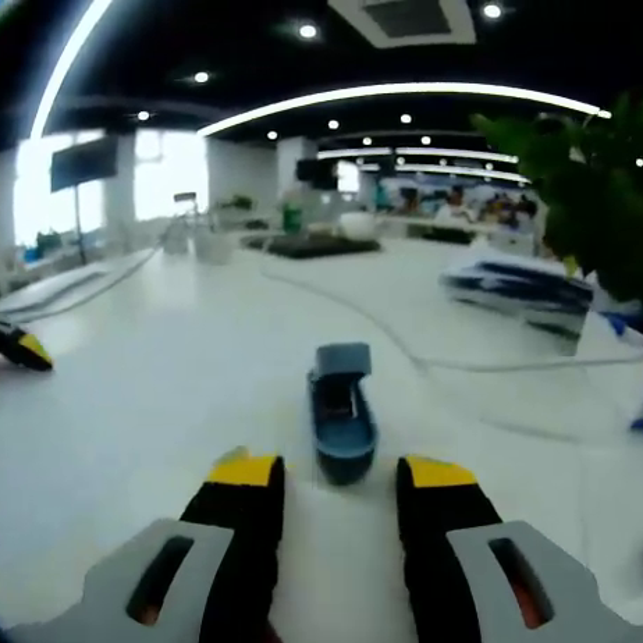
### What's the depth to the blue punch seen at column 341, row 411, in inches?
I'd say 5.1 in.

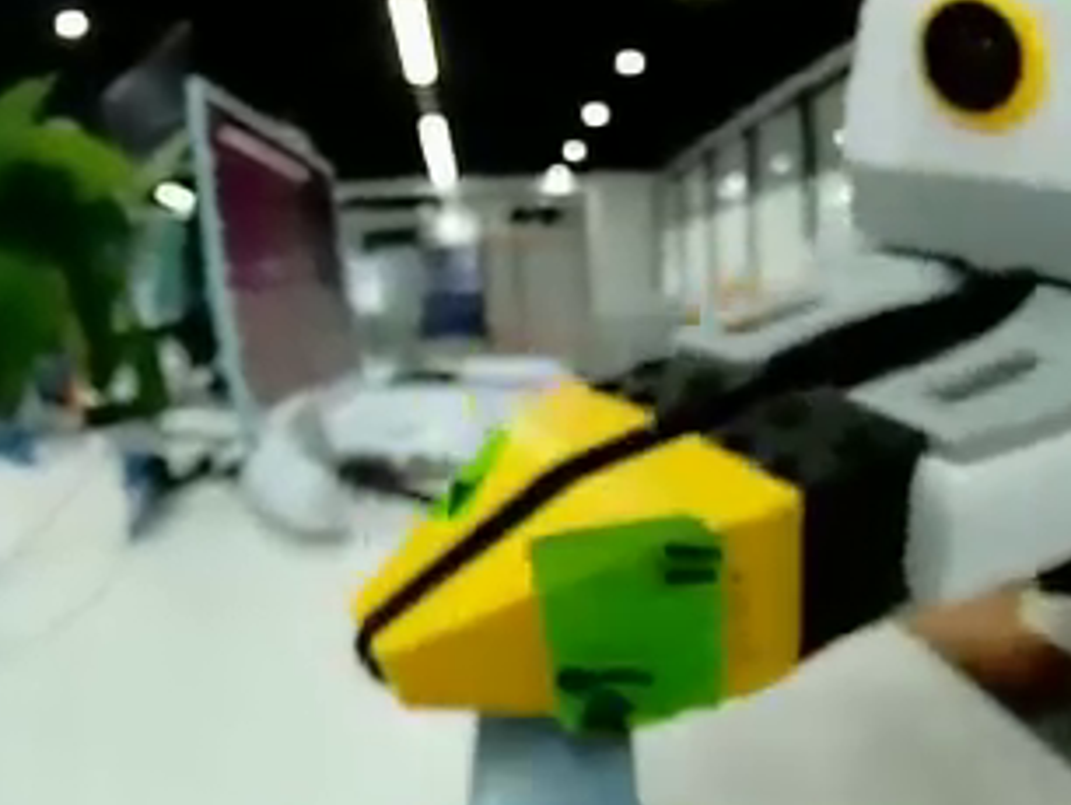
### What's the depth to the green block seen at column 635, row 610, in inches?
I'd say 3.0 in.

